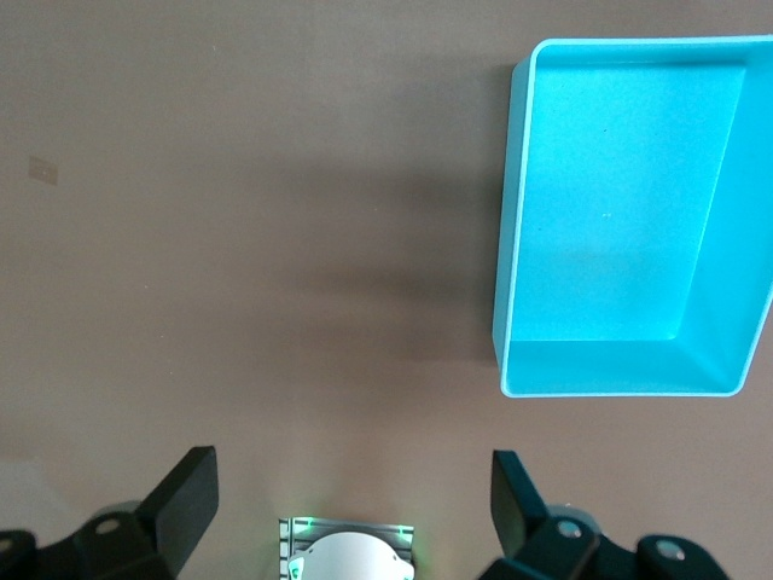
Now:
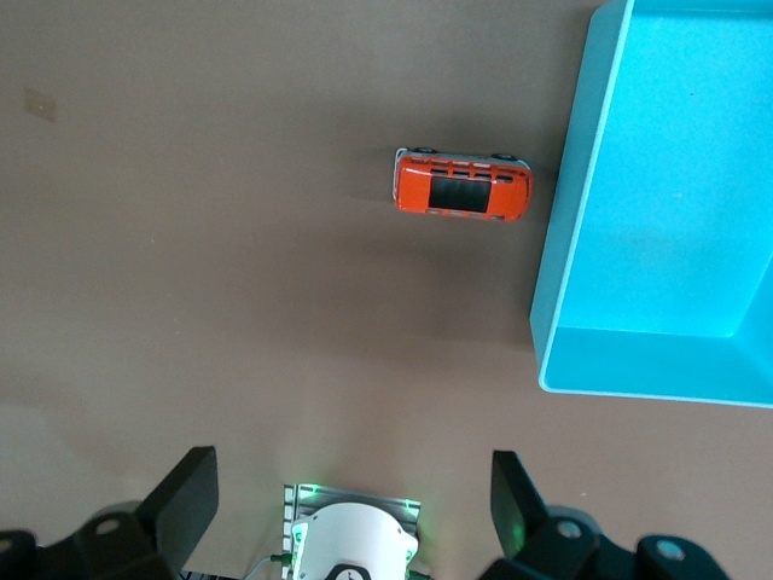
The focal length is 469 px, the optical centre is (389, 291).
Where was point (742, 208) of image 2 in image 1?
[664, 223]
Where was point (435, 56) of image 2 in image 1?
[387, 113]
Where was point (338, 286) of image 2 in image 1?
[318, 319]
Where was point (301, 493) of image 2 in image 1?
[296, 527]
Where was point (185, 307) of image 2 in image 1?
[177, 349]
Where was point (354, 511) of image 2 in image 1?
[349, 541]
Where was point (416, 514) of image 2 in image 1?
[409, 539]
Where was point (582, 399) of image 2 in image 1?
[552, 408]
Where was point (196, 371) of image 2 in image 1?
[189, 411]
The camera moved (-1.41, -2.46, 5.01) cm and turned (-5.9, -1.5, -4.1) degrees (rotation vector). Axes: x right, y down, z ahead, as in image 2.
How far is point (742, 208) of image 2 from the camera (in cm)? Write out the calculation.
Match in image 1: (664, 223)
Lens distortion: small
Corrected for the turn = (664, 223) rotated by (5.9, 1.5, 4.1) degrees = (692, 192)
Shift in x = 692 − 742 = -50 px
Pixels from centre = 692 − 389 = 303 px
Depth = (focal length × move right − pixels from centre × move ahead) / shift = (469 × (-1.41) − 303 × 5.01) / (-50) = (-661.29 − 1518.03) / (-50) = -2179.32 / (-50) = 43.6 cm
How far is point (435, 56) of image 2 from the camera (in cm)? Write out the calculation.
Match in image 1: (387, 113)
Lens distortion: small
Corrected for the turn = (387, 113) rotated by (5.9, 1.5, 4.1) degrees = (415, 56)
Shift in x = 415 − 435 = -20 px
Pixels from centre = 415 − 389 = 26 px
Depth = (focal length × move right − pixels from centre × move ahead) / shift = (469 × (-1.41) − 26 × 5.01) / (-20) = (-661.29 − 130.26) / (-20) = -791.55 / (-20) = 39.6 cm
